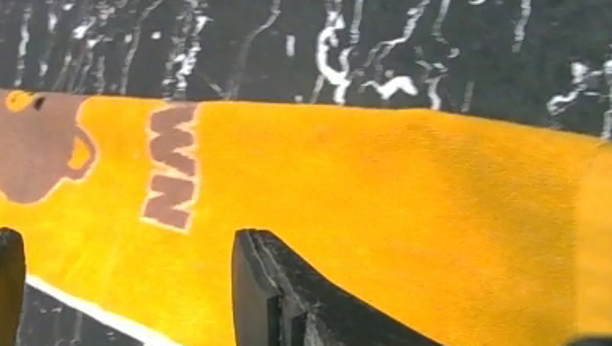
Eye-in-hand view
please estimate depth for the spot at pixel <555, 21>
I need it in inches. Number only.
10.0
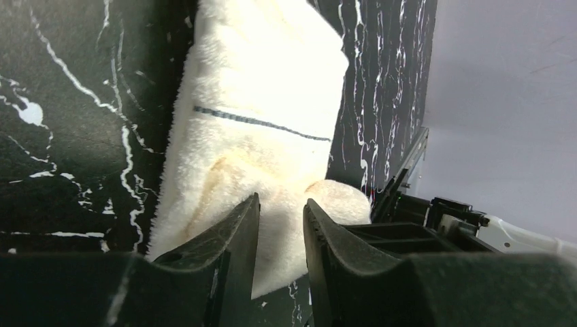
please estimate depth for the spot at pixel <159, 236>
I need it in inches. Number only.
4.9
